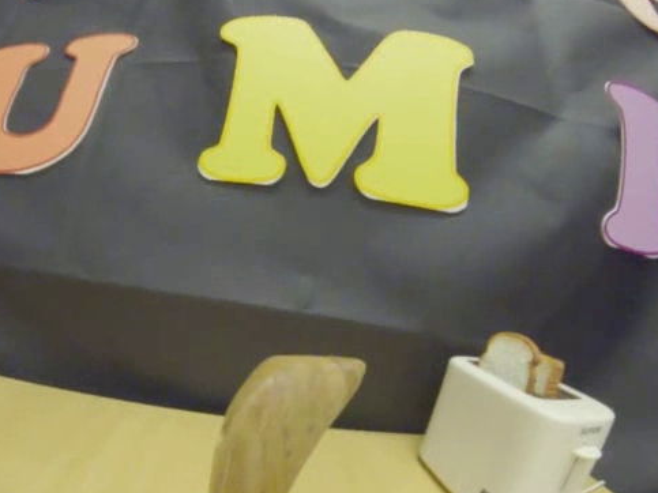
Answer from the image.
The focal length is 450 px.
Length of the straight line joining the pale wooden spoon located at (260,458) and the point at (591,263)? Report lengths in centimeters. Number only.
63.1

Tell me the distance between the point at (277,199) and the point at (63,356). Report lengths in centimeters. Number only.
40.5

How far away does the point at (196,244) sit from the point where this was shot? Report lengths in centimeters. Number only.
57.9

